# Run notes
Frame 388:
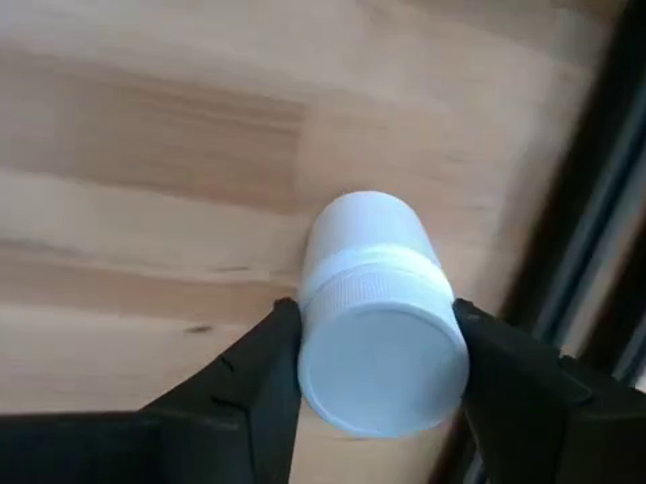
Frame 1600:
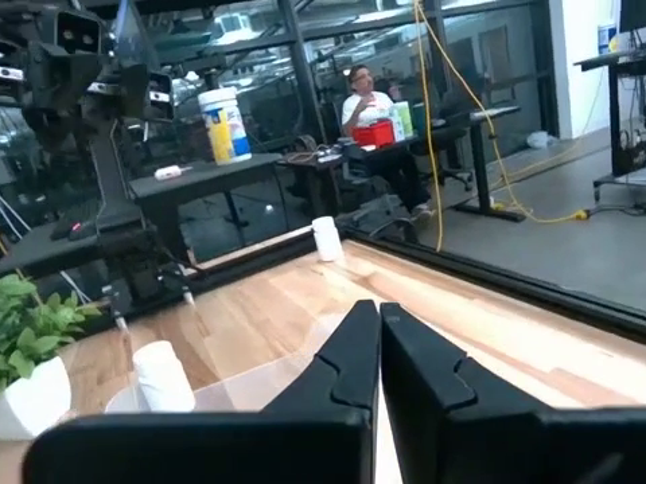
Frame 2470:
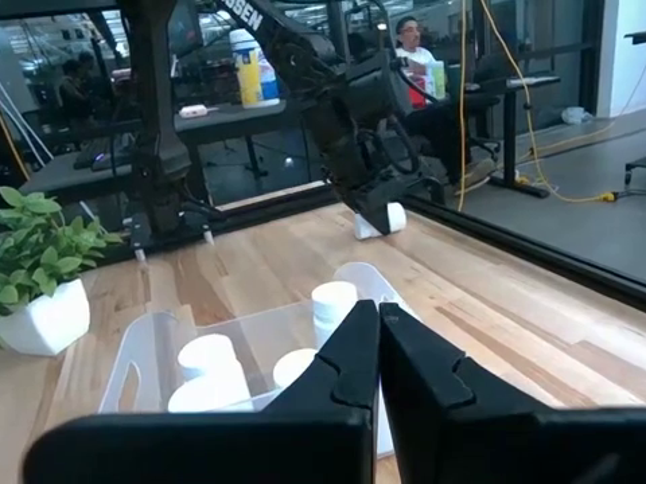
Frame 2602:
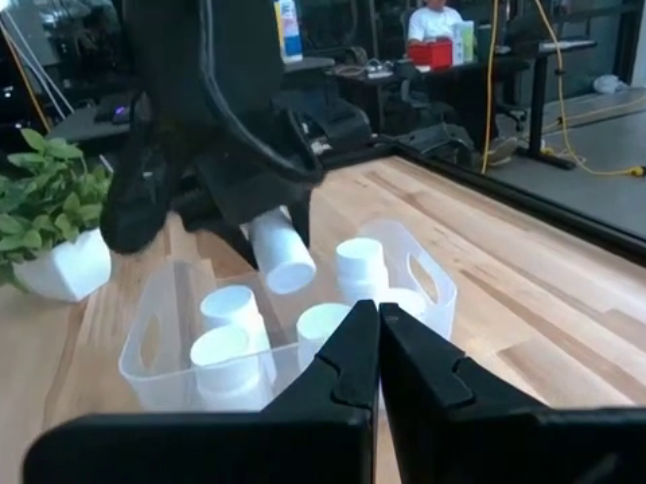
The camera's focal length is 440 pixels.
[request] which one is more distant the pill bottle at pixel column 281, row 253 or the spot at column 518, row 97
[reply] Of the pill bottle at pixel column 281, row 253 and the spot at column 518, row 97, the camera is farther from the spot at column 518, row 97.
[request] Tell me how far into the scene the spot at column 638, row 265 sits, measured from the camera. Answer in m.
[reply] From the lens, the spot at column 638, row 265 is about 0.386 m away.
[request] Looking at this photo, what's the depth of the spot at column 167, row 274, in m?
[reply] The photo places the spot at column 167, row 274 at a depth of 0.342 m.
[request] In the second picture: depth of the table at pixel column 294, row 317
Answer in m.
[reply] The camera sees the table at pixel column 294, row 317 at a depth of 0.584 m.
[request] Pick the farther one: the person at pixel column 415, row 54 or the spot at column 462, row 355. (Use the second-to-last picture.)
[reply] Between the person at pixel column 415, row 54 and the spot at column 462, row 355, the more distant from the lens is the person at pixel column 415, row 54.
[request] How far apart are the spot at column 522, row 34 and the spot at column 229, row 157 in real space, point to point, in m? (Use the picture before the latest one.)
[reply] The estimated distance from the spot at column 229, row 157 to the spot at column 522, row 34 is 2.847 m.
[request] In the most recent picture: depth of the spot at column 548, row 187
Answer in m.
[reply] The z-distance from the camera to the spot at column 548, row 187 is 2.732 m.
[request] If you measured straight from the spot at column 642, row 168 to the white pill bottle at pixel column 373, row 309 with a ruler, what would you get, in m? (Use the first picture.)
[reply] The real-world distance between the spot at column 642, row 168 and the white pill bottle at pixel column 373, row 309 is approximately 0.141 m.
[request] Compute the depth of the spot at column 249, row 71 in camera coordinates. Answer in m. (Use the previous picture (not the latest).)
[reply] Seen from the camera, the spot at column 249, row 71 lies at a depth of 1.256 m.
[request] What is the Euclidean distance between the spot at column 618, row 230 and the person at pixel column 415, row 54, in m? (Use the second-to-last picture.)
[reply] The spot at column 618, row 230 and the person at pixel column 415, row 54 are 1.594 m apart.
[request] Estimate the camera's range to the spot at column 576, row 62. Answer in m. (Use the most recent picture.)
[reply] Measured from the camera, the spot at column 576, row 62 is 3.971 m away.
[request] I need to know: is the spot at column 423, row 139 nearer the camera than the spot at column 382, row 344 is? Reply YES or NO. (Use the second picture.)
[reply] NO.
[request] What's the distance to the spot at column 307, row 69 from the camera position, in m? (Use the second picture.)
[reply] The distance from the camera to the spot at column 307, row 69 is 3.595 m.
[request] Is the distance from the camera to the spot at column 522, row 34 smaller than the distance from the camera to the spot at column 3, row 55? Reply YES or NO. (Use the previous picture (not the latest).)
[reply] NO.
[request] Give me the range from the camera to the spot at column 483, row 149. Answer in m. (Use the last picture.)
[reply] The range from the camera to the spot at column 483, row 149 is 3.083 m.
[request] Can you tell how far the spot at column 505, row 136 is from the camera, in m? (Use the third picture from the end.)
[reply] Relative to the camera, the spot at column 505, row 136 sits at a depth of 4.414 m.
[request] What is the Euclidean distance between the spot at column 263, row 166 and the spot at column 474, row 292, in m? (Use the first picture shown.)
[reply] The straight-line distance between the spot at column 263, row 166 and the spot at column 474, row 292 is 0.103 m.
